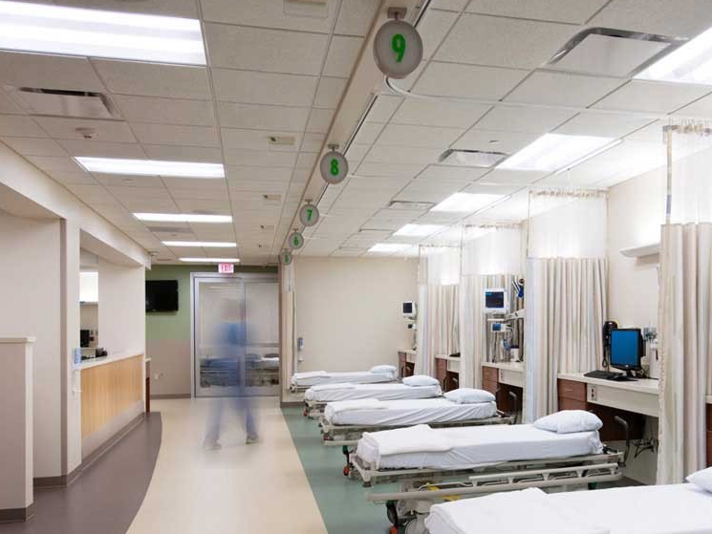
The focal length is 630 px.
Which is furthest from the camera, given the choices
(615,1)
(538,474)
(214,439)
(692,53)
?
(214,439)

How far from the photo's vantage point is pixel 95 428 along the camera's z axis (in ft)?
27.1

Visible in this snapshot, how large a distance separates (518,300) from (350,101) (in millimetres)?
4433

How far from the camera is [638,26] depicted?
3.17 m

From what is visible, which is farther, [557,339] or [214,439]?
[214,439]

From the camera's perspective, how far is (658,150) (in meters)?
5.34

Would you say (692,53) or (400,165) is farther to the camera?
(400,165)

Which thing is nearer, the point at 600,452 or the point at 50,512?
the point at 600,452

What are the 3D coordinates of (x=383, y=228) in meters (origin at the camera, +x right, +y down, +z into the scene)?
(0.45, -0.57, 9.73)

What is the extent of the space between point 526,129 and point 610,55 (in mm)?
1354

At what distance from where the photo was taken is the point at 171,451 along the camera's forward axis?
332 inches

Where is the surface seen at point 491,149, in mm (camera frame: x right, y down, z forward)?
(1190, -1018, 5480)

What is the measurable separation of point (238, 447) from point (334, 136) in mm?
4951

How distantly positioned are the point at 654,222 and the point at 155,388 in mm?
12105

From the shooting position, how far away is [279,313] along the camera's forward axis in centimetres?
1315

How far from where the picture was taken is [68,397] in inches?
270

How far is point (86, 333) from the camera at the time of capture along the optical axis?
9.72 m

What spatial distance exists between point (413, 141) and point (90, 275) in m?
11.0

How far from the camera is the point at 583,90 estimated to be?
4.07 metres

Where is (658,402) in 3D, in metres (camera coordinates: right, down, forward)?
(2.31, 1.04, 4.57)

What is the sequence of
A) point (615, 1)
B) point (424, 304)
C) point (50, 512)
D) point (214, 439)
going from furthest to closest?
1. point (424, 304)
2. point (214, 439)
3. point (50, 512)
4. point (615, 1)

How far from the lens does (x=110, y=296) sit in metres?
11.7

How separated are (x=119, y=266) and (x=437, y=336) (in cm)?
587
